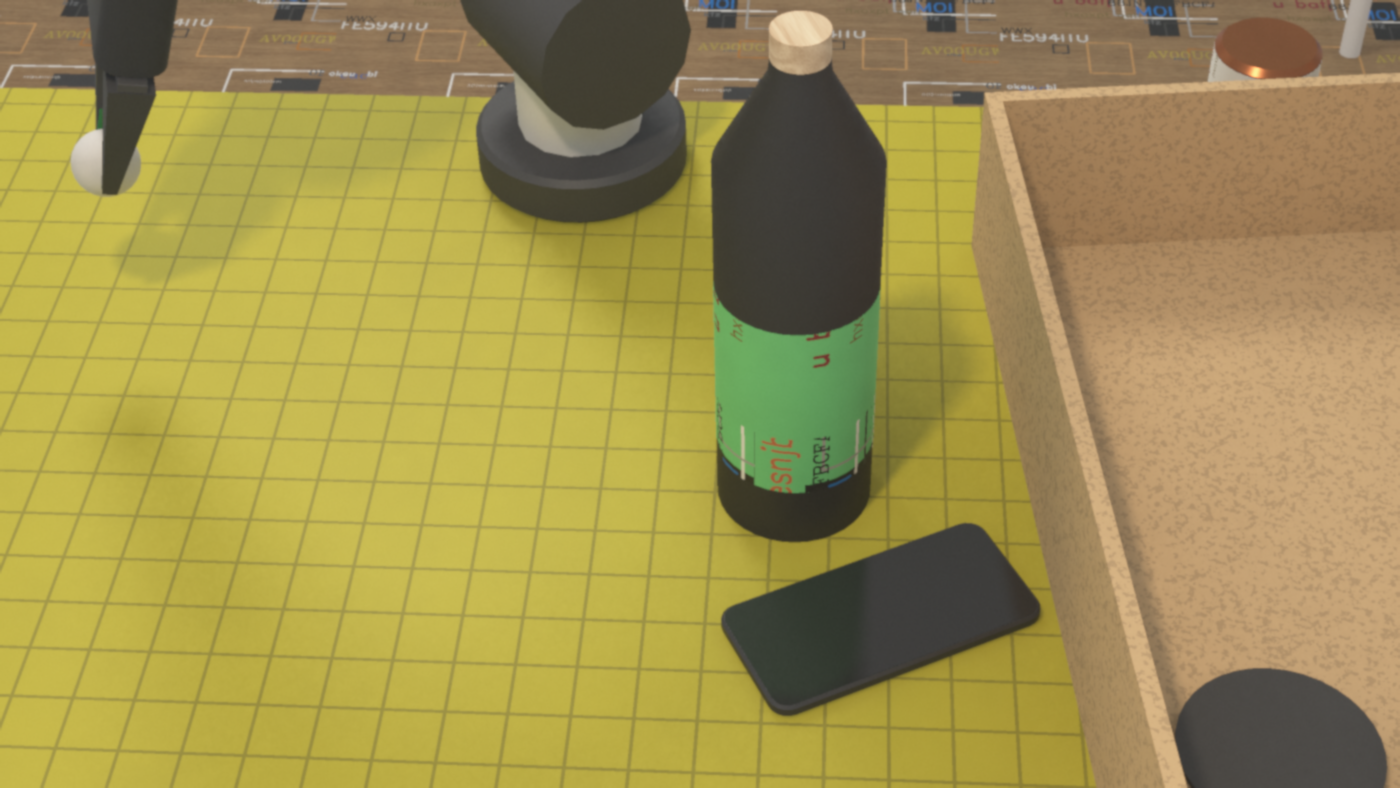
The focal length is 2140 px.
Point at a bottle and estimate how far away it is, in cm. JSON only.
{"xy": [796, 294], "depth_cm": 106.9}
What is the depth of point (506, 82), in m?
3.000
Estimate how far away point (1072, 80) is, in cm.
297.6
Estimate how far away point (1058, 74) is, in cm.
298.8
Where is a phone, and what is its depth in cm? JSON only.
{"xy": [878, 618], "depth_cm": 114.1}
